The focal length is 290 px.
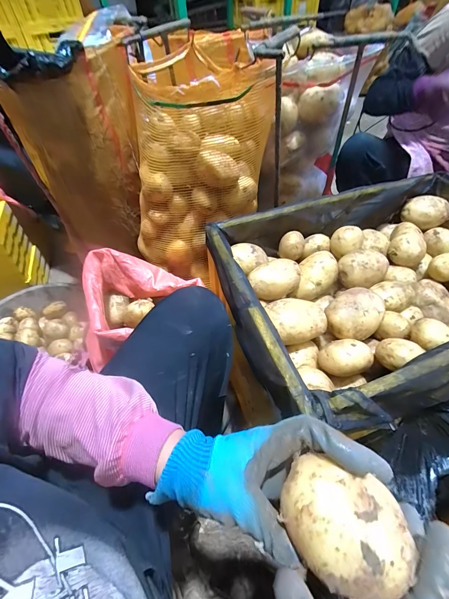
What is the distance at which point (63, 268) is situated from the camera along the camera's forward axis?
1336mm

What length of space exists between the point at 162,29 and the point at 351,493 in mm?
1024

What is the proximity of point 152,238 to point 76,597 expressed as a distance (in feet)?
2.32

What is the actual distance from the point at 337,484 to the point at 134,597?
200 millimetres

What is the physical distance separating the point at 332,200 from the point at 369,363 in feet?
1.23

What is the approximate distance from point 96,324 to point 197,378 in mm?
300

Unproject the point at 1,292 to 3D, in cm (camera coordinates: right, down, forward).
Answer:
(-77.1, -2.2, 99.0)

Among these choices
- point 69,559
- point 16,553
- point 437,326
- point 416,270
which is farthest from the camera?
point 416,270

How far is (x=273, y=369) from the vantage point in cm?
39.0

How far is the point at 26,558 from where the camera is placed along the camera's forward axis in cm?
19.5

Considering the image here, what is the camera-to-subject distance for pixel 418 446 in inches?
16.03

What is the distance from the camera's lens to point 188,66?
0.81 meters

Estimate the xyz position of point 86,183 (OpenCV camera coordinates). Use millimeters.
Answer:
(-349, -294, 724)

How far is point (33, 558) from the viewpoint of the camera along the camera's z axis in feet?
0.66

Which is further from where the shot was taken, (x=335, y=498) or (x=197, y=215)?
(x=197, y=215)

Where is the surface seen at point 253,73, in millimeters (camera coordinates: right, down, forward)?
(55, -422, 536)

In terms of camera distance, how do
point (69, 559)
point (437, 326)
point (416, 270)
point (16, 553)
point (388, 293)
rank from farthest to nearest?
point (416, 270)
point (388, 293)
point (437, 326)
point (69, 559)
point (16, 553)

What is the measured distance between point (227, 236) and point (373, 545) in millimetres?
513

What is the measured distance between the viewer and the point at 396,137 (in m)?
1.08

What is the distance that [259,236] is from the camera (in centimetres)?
63.0

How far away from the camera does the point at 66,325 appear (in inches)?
37.25

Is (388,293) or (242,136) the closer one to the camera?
(388,293)

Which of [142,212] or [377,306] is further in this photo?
[142,212]
